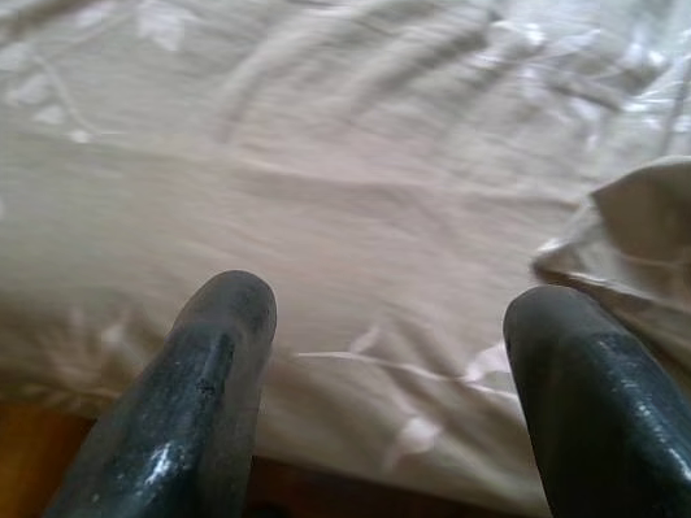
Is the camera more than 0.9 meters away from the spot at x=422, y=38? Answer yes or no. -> no
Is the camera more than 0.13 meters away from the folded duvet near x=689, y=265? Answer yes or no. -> yes
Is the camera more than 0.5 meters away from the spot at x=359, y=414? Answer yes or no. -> no
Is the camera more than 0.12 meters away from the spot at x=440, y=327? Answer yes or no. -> yes
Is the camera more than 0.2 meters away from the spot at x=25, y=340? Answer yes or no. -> yes
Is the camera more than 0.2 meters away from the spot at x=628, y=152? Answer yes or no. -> yes
